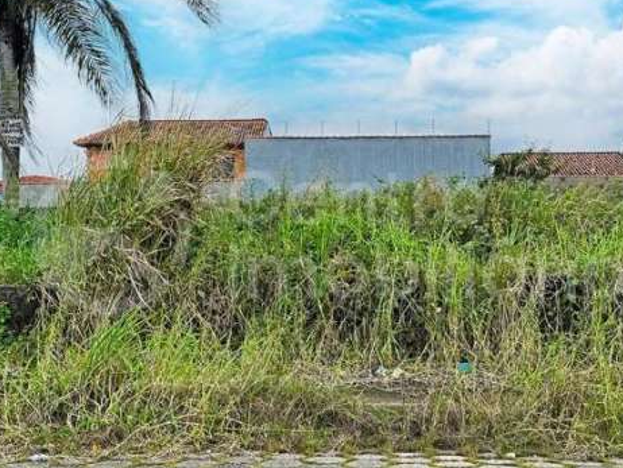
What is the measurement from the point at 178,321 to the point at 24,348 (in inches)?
36.2

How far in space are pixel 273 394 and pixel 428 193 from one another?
104 inches

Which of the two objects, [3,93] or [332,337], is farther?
[3,93]

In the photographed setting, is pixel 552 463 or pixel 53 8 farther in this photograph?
pixel 53 8

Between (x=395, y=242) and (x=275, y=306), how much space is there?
3.11 feet

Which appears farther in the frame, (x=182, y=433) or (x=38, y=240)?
(x=38, y=240)

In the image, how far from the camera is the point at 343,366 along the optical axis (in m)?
4.61

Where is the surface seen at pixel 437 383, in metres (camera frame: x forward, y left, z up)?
(4.22, -0.68, -0.81)

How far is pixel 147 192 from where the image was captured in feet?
17.7

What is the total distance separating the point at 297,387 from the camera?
4.10 m

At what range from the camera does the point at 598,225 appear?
18.9 feet

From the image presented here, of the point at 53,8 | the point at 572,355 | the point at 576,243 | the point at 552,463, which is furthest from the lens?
the point at 53,8

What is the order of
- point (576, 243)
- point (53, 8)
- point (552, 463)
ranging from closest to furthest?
point (552, 463), point (576, 243), point (53, 8)

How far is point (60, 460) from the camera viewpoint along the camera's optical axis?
3.68 m

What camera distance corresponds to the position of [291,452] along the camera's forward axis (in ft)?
12.4

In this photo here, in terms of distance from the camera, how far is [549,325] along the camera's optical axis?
186 inches

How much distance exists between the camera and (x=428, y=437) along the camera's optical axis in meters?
3.89

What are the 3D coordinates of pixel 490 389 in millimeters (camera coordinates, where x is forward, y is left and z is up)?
(4150, -947, -822)

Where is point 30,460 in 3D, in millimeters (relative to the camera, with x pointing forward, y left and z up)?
(3704, 1315, -1060)

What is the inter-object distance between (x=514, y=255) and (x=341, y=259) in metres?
1.13

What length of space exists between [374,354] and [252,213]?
5.37 ft

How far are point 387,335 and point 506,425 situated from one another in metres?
1.07

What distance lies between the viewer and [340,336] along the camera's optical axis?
4.87 metres
